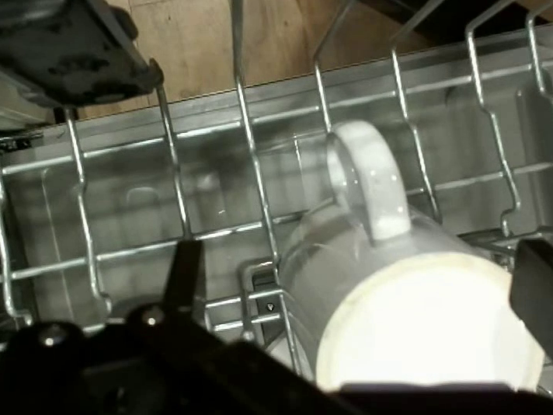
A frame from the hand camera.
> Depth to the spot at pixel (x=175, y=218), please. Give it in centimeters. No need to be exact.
73 centimeters from the camera.
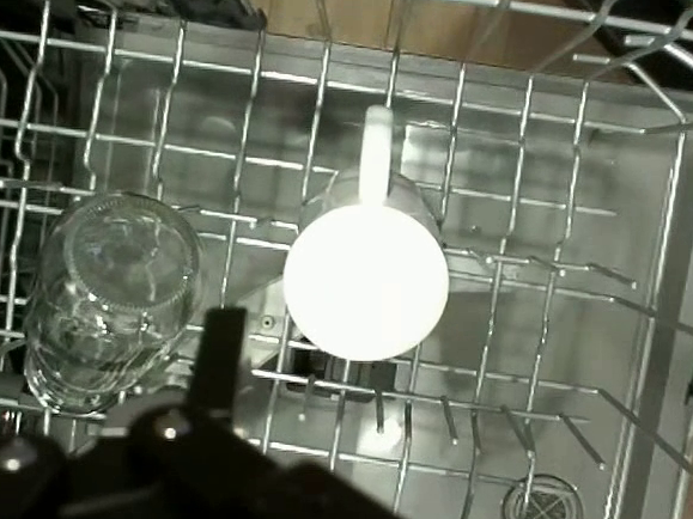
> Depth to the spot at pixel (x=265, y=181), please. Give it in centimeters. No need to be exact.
96 centimeters from the camera.
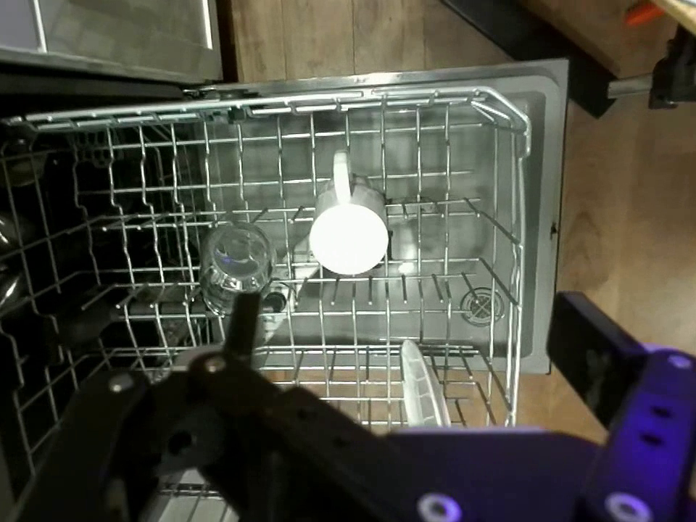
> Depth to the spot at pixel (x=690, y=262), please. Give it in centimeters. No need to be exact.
121 centimeters from the camera.
